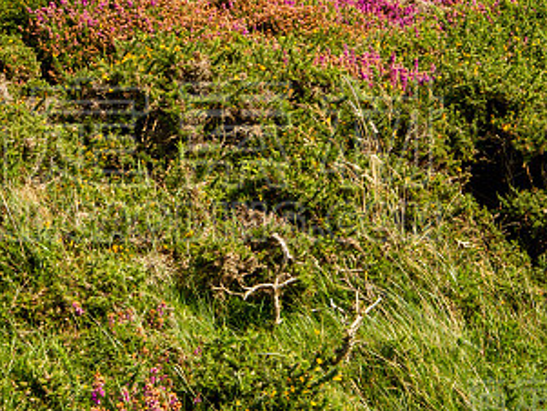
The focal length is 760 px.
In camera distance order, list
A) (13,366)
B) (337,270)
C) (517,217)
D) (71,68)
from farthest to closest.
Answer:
(71,68), (517,217), (337,270), (13,366)

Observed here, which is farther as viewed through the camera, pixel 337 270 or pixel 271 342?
pixel 337 270

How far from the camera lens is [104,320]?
5.53 m

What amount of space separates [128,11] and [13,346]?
6.01 meters

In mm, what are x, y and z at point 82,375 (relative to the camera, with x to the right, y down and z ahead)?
(-1250, 1106, 4908)

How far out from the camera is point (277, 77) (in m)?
8.60

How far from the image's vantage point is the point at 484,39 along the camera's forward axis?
1042cm

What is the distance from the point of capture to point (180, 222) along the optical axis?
6.71 meters

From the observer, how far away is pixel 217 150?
301 inches

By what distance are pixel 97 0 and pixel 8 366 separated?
6577 millimetres

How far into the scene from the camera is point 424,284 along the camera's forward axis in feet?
21.4

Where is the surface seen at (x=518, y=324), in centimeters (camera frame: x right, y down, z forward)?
(184, 90, 628)

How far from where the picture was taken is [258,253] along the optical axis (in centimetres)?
644

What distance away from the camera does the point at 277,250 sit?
6515 mm

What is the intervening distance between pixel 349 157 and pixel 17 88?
13.5ft

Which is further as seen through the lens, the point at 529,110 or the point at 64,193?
the point at 529,110

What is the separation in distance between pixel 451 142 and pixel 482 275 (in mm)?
2060

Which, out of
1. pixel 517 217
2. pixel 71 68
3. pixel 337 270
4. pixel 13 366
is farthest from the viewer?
pixel 71 68

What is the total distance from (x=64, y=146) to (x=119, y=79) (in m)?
1.46

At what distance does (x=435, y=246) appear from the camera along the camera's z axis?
6.92 metres

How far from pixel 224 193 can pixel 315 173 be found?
34.6 inches

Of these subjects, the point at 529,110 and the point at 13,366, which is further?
the point at 529,110

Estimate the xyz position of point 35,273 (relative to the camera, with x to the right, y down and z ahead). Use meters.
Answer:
(-1.81, 0.52, 5.62)
